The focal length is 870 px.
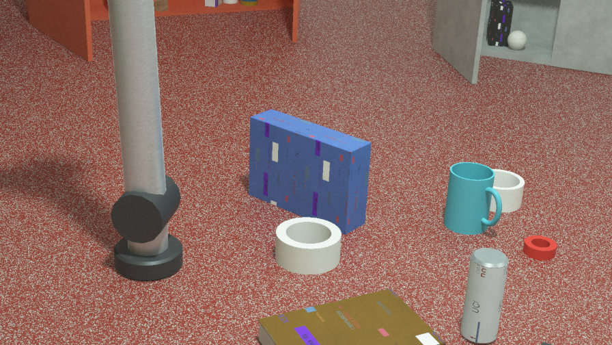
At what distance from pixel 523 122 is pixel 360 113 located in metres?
0.391

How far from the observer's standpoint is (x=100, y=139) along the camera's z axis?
74.43 inches

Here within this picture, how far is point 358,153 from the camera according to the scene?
4.911 ft

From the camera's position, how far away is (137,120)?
4.218 ft

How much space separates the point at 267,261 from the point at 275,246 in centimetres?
2.7

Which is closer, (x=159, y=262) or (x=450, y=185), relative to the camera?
(x=159, y=262)

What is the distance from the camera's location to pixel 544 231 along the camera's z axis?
62.51 inches

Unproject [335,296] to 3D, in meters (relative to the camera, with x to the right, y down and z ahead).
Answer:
(0.045, 0.193, 1.358)

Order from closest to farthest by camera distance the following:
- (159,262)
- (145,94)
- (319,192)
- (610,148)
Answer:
(145,94)
(159,262)
(319,192)
(610,148)

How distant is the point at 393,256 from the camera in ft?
4.857

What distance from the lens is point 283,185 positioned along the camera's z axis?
1.605 metres

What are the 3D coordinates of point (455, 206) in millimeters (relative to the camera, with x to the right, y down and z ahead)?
(266, 60, 1552)

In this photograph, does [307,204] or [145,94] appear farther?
[307,204]

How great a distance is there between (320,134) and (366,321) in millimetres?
416

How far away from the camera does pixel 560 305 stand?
4.468ft

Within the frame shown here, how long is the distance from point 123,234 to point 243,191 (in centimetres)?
37.5

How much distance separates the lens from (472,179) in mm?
1599

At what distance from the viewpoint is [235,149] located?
187.0 centimetres

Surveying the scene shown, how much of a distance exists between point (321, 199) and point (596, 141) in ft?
2.596

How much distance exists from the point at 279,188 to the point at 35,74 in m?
0.969

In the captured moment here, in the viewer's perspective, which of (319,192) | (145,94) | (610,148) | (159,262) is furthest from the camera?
(610,148)

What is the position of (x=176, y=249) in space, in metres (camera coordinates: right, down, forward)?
(-0.208, 0.124, 1.401)
